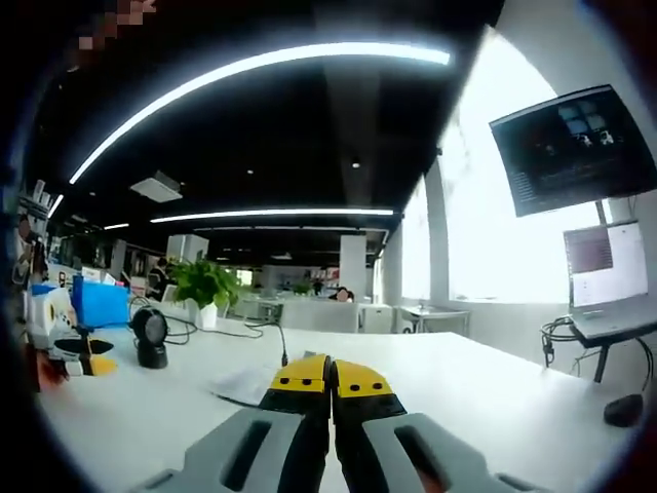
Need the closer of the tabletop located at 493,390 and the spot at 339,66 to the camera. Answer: The tabletop located at 493,390.
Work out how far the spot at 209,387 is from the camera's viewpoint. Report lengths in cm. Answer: ~30.8 centimetres.
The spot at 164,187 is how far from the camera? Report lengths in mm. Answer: ~2808 millimetres.
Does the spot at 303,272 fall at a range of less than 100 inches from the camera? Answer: No.
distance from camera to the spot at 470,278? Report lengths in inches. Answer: ~65.3 inches.
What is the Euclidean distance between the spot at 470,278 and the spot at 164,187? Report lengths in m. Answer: ~4.668 metres.
